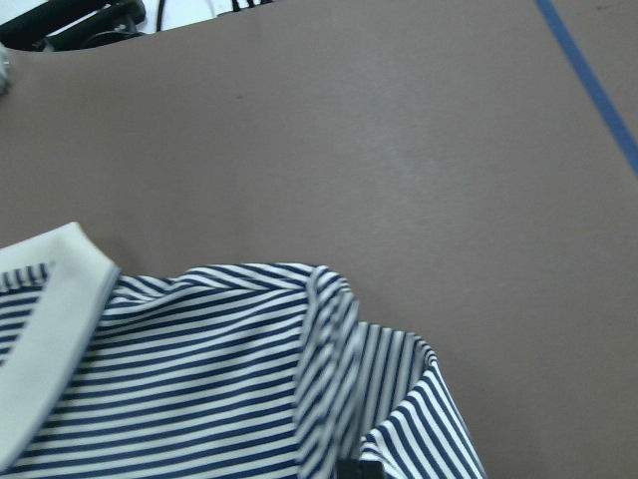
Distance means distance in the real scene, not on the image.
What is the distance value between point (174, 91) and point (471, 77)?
0.646 ft

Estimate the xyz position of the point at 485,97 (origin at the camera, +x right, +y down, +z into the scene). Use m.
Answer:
(0.104, -0.088, 0.289)

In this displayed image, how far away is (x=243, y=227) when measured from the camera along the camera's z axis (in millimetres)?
270

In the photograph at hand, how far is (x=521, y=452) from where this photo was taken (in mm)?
209

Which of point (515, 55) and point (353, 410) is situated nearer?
point (353, 410)

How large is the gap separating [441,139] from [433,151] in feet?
0.033

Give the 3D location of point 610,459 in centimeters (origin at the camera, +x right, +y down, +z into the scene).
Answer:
(12.9, 9.9, 20.4)

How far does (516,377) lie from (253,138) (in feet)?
0.665

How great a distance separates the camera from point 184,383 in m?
0.233

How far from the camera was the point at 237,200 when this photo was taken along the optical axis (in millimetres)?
277

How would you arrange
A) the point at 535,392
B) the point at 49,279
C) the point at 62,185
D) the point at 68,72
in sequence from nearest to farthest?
1. the point at 535,392
2. the point at 49,279
3. the point at 62,185
4. the point at 68,72

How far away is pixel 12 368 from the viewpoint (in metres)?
0.241

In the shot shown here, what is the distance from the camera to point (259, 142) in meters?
0.292

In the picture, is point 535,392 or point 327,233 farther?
point 327,233

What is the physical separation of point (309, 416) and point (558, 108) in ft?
0.757

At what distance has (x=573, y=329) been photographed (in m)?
0.228

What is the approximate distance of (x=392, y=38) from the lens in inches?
12.42

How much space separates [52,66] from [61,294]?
0.185 m

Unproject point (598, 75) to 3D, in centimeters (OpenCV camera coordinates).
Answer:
(17.4, -10.2, 28.7)

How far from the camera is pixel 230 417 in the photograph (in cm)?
22.3

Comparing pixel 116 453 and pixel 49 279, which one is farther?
pixel 49 279

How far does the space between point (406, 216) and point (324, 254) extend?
52 millimetres

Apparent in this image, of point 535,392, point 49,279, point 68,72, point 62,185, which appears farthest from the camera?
point 68,72
